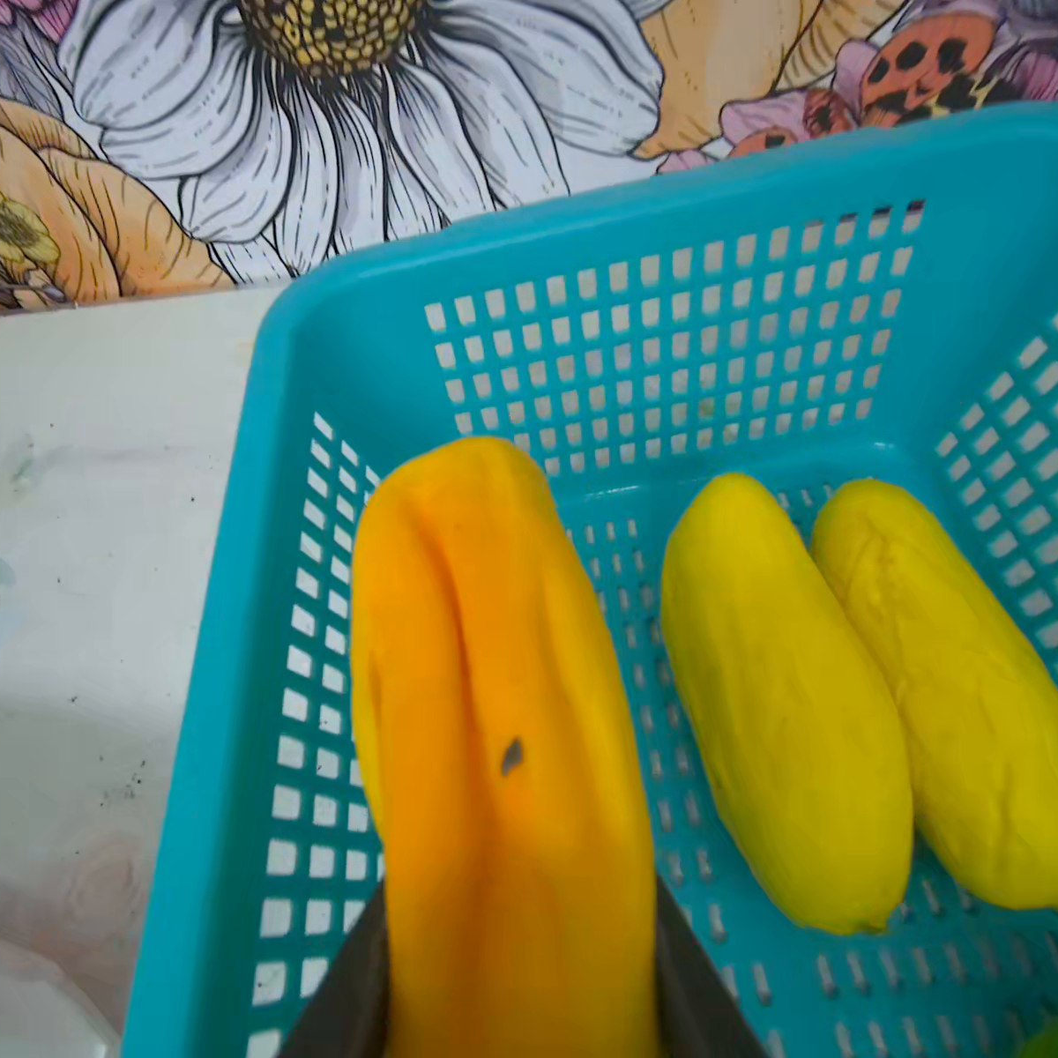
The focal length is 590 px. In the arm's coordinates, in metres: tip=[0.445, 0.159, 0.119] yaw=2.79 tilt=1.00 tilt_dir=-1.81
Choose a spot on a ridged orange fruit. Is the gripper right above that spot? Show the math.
Ridged orange fruit: pixel (495, 698)
Where the gripper would land: (525, 891)
Offset right in the picture ≈ -0.001 m
Offset up in the picture ≈ 0.022 m
Picture right, in the arm's axes = (cos(yaw), sin(yaw)) = (cos(2.79), sin(2.79)) = (-0.939, 0.344)
Picture up, in the arm's axes = (-sin(yaw), cos(yaw)) = (-0.344, -0.939)
Move = offset right × picture right + offset up × picture up = -0.001 × (-0.939, 0.344) + 0.022 × (-0.344, -0.939) = (-0.007, -0.021) m
New position = tip + move = (0.445, 0.159) + (-0.007, -0.021) = (0.438, 0.138) m
Distance to move = √((-0.007)² + (-0.021)²) = 0.022 m
Lined up (within 0.02 m)? 0.022 ≥ 0.02, so no
